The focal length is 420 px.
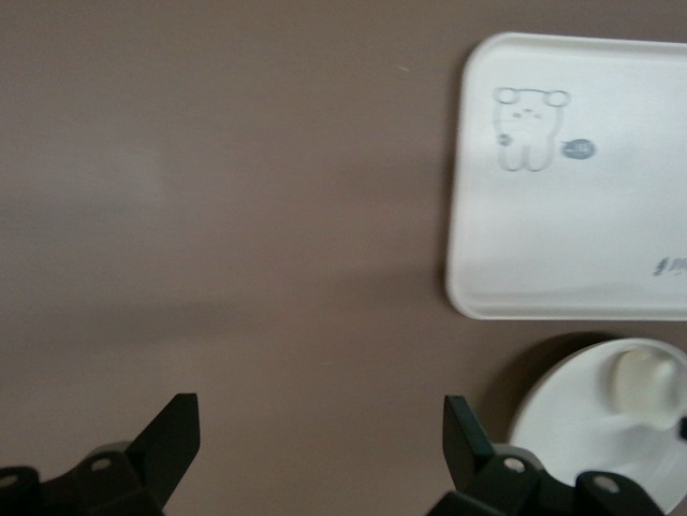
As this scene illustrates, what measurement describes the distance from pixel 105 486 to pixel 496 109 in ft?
1.086

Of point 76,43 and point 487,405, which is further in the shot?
point 487,405

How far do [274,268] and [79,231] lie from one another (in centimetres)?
15.1

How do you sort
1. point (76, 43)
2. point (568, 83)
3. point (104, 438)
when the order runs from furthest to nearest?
1. point (104, 438)
2. point (568, 83)
3. point (76, 43)

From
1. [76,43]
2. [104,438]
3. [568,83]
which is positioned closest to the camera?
[76,43]

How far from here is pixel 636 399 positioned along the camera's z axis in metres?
0.380

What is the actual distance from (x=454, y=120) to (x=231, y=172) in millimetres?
178

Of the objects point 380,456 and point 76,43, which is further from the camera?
point 380,456

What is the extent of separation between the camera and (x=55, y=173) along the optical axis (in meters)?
0.309

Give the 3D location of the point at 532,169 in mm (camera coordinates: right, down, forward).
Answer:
(150, -75, 333)

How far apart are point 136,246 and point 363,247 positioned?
7.04 inches

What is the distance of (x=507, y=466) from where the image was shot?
10.4 centimetres

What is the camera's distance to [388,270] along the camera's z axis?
0.345 metres

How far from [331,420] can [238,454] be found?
8.7 cm

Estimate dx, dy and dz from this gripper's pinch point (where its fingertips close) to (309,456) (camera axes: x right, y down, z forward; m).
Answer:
(-0.023, 0.112, 0.209)

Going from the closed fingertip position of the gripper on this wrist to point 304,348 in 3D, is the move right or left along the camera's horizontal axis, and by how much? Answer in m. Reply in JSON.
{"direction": "left", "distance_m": 0.026}

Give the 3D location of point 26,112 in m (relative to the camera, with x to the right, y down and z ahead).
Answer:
(-0.232, -0.109, 0.299)

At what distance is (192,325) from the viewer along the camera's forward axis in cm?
34.1

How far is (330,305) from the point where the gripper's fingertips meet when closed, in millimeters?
184

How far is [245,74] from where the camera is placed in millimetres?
306

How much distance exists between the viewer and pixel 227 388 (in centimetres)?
35.4

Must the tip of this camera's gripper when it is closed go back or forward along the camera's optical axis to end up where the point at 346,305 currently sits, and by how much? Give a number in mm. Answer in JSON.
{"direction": "forward", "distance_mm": 184}

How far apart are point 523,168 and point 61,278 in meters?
0.377

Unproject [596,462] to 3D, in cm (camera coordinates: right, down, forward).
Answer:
(24.0, 19.2, 39.6)

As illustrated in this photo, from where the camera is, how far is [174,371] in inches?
13.69

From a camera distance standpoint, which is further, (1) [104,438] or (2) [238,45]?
(1) [104,438]

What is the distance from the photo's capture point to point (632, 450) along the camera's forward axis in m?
0.396
